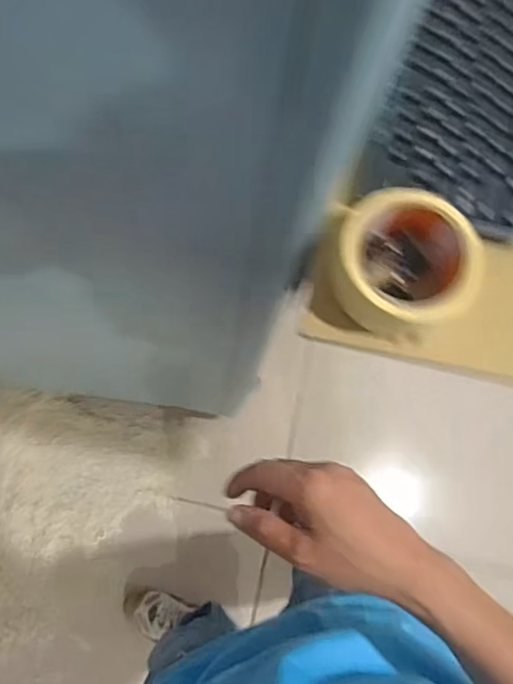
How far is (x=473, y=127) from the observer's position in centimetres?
48.7

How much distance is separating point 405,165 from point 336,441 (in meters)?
1.340

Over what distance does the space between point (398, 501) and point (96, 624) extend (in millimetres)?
884

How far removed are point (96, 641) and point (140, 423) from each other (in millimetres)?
503

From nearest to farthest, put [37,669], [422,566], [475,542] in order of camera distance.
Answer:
1. [422,566]
2. [37,669]
3. [475,542]

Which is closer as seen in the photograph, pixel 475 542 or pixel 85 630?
pixel 85 630

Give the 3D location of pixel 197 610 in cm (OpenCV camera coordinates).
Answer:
(-12.7, 57.5, 126.9)

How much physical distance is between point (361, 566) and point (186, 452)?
109.6cm

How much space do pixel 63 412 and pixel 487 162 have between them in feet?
3.895

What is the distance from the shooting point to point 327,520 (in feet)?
1.312

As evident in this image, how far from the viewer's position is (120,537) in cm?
140.3

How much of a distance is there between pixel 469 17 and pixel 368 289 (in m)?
0.274

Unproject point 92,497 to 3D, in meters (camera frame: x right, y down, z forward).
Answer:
(-0.391, 0.372, 1.410)

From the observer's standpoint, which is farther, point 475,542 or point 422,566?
point 475,542

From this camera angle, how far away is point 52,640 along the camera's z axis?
1334 mm

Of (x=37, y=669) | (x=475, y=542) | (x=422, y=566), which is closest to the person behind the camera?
(x=422, y=566)

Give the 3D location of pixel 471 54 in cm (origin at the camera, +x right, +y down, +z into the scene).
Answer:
(17.6, -23.5, 50.4)

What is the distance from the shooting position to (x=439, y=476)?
1675 millimetres

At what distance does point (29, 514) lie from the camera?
1.378 metres

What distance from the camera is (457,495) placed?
1.642 metres

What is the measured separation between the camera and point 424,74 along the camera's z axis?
49.4 cm

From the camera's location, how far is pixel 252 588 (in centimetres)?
139.3
